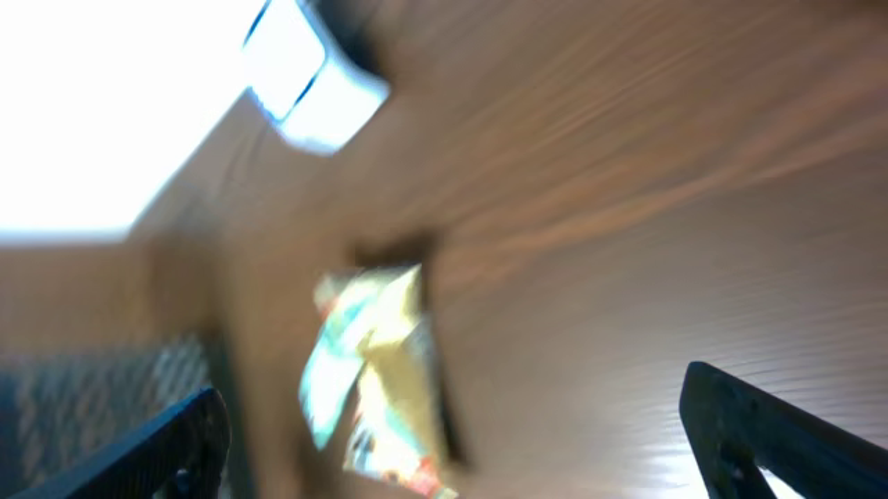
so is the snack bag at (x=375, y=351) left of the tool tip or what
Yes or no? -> Yes
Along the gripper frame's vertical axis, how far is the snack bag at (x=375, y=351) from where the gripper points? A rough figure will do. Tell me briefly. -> You'd move 167 mm down.
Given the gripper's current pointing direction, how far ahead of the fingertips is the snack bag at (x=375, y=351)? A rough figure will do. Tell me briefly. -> 238 mm in the pointing direction.
